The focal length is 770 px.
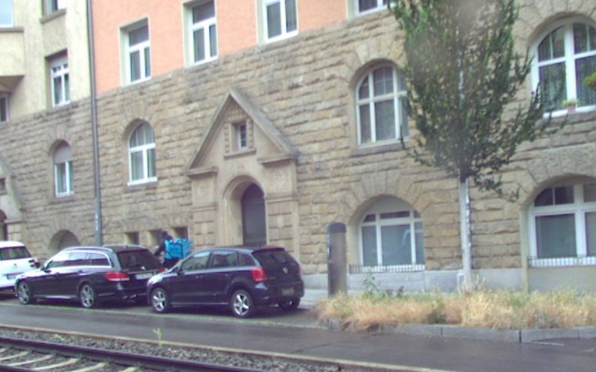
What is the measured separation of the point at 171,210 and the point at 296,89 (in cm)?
595

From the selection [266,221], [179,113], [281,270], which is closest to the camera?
[281,270]

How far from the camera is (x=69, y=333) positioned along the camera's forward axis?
1306 cm

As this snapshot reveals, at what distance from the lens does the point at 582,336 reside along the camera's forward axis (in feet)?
37.1

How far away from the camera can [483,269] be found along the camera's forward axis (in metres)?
16.9

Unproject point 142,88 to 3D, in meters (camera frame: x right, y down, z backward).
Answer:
(-5.01, -3.00, -24.86)

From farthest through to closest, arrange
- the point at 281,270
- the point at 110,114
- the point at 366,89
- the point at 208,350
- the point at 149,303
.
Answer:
the point at 110,114 > the point at 366,89 > the point at 149,303 > the point at 281,270 > the point at 208,350

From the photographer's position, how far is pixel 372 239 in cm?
1993

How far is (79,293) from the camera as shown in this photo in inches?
735

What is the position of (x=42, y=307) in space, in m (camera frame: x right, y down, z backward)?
(-6.81, 3.16, -20.20)

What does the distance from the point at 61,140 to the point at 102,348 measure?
705 inches

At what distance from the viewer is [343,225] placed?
19439mm

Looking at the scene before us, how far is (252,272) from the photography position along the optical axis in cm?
1530

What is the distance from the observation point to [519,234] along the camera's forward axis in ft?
53.8

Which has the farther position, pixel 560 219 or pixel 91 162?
pixel 91 162

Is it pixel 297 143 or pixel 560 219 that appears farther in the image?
pixel 297 143

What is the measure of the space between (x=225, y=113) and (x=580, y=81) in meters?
9.77

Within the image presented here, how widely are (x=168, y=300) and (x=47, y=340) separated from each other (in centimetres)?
471

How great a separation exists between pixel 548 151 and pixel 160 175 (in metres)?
12.3

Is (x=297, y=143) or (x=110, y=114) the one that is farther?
(x=110, y=114)

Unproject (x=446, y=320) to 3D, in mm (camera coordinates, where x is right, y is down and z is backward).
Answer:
(2394, 2106, -12291)

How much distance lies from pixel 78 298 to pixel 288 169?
625 centimetres

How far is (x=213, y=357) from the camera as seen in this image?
994 centimetres
